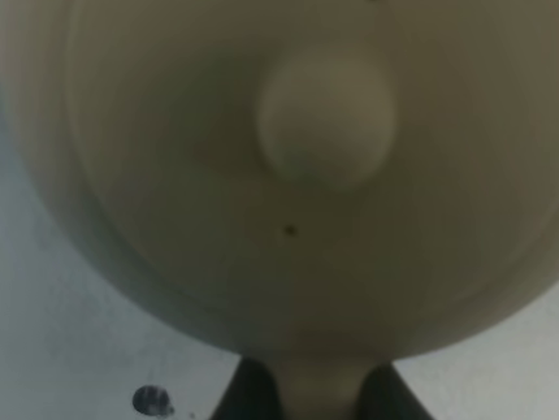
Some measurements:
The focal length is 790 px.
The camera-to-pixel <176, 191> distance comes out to 98 mm.
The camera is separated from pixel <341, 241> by 98 mm.
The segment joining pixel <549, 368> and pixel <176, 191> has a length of 96 mm.
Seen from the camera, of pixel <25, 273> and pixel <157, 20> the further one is pixel <25, 273>.
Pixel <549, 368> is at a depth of 158 mm.
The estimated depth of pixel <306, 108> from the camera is 89 mm.
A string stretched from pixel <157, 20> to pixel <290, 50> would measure 16 mm.
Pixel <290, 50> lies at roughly 89 mm from the camera.
